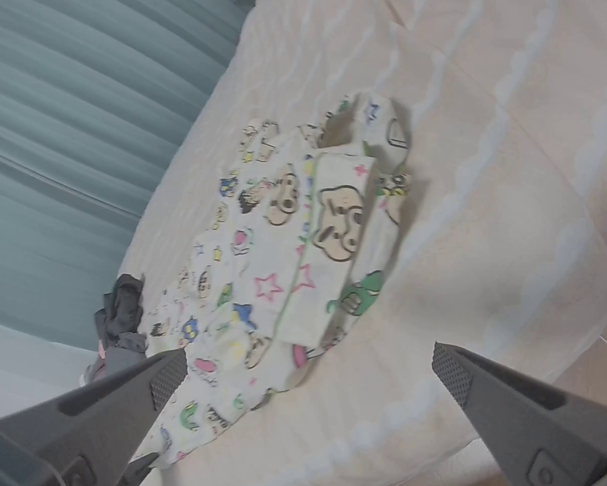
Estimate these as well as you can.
Measure point column 116, row 348 to point column 278, row 156, straight line. Answer in centimeters. No need to be exact. Approx. 58 centimeters
Range to point column 310, row 385? Answer in centimeters. No need to be exact. Approx. 19 centimeters
Camera distance of point column 352, row 420? Answer in centimeters. No need to be exact. Approx. 16 centimeters
Which sits closer to the camera, point column 116, row 348 or point column 203, row 50, in this frame? Point column 116, row 348
What's the depth to point column 404, row 306? Answer in centimeters. No need to be exact. Approx. 16 centimeters
depth of point column 130, row 184
Answer in centimeters. No need to be exact. Approx. 154 centimeters
